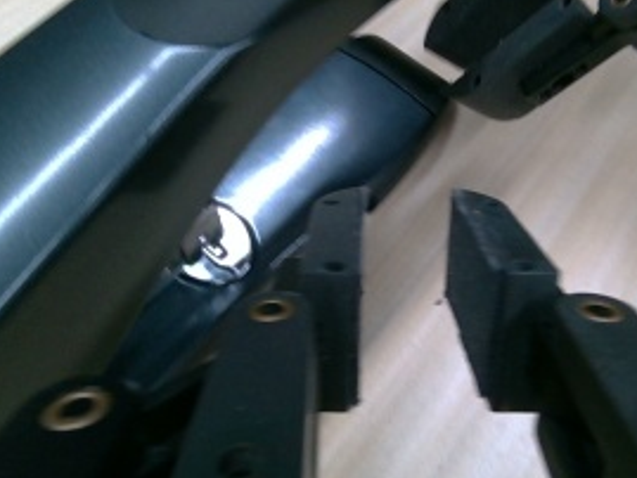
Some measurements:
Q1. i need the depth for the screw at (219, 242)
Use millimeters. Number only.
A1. 149

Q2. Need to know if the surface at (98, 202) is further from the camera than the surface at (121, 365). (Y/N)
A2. N

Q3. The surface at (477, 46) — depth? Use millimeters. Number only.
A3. 142

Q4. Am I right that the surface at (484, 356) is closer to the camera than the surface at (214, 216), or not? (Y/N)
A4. Y

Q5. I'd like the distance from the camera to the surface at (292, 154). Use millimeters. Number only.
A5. 163

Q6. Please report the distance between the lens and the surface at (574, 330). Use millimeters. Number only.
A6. 67

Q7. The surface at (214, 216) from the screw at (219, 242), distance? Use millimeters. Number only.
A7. 8

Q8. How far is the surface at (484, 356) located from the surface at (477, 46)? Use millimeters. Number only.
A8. 96

